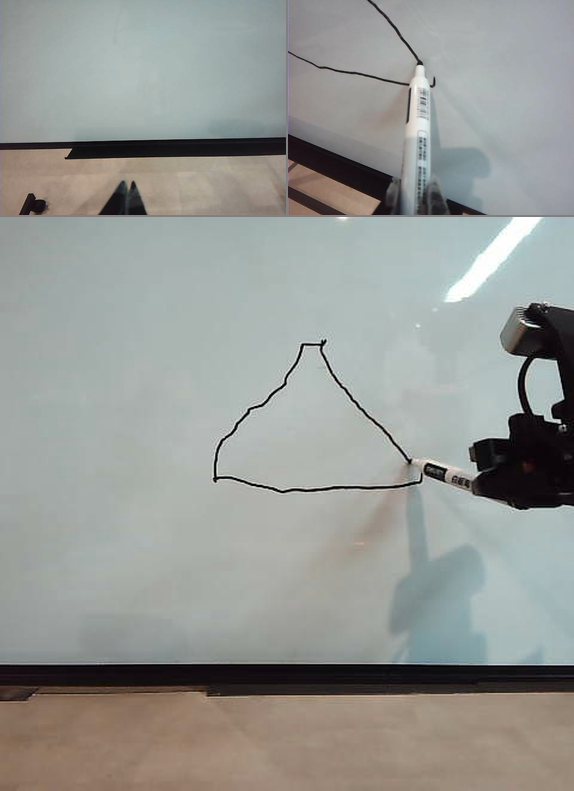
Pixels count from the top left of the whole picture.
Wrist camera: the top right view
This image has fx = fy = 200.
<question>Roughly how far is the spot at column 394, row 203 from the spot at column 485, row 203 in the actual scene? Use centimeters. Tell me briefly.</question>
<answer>About 20 cm, straight-line.</answer>
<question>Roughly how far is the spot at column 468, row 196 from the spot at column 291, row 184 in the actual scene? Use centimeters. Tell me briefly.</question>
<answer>About 29 cm, straight-line.</answer>
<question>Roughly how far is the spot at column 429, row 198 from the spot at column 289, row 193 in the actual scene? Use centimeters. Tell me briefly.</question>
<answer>About 34 cm, straight-line.</answer>
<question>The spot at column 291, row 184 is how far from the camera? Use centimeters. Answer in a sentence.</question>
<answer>The depth is 33 cm.</answer>
